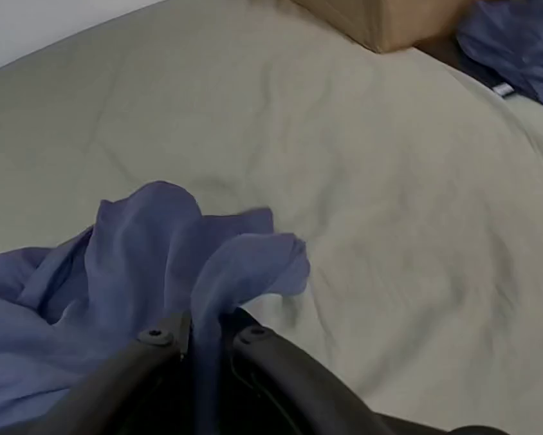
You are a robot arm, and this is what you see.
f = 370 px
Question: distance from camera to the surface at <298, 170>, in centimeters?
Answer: I'd say 33.0 cm.

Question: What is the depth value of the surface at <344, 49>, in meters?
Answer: Approximately 0.470 m.

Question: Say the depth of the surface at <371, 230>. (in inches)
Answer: 11.0 in, roughly.

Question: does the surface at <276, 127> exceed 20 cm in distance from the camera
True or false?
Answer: True

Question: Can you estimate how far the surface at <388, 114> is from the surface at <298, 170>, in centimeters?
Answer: ~12.3 cm

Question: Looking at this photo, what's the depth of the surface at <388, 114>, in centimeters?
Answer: Somewhere near 36.3 cm.

